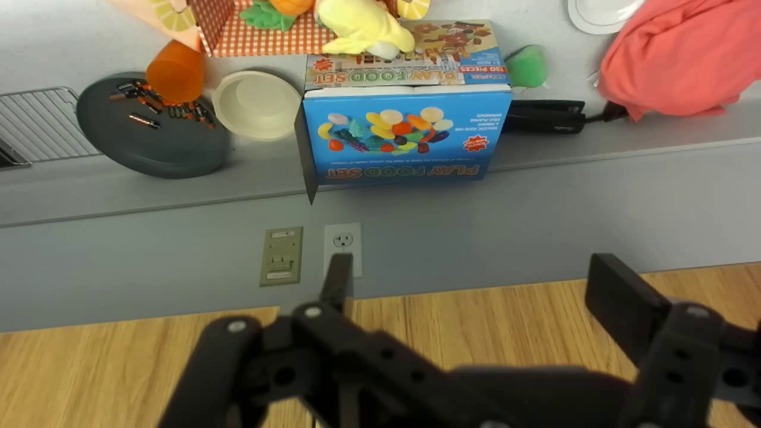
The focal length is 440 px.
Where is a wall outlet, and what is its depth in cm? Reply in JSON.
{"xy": [342, 233], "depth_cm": 77.1}
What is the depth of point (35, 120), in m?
0.785
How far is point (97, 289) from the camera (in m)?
0.770
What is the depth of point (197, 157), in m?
0.848
